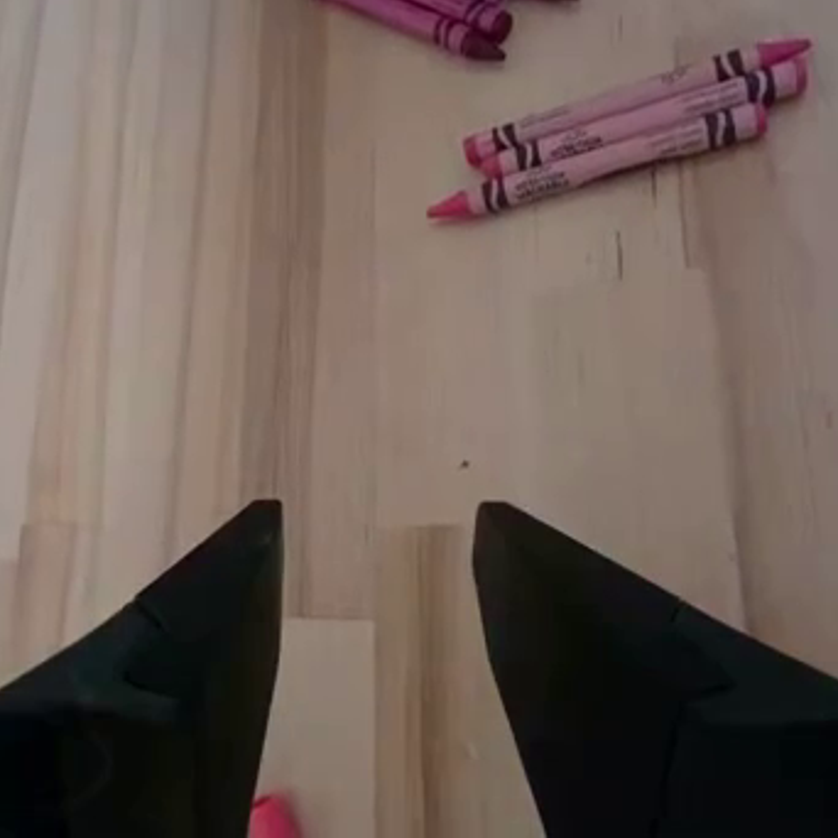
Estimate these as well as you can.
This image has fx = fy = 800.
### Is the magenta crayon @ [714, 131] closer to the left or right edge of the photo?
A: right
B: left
A: right

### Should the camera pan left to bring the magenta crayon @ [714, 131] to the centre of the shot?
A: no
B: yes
A: no

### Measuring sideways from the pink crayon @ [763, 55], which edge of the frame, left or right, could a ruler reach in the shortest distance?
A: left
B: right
B: right

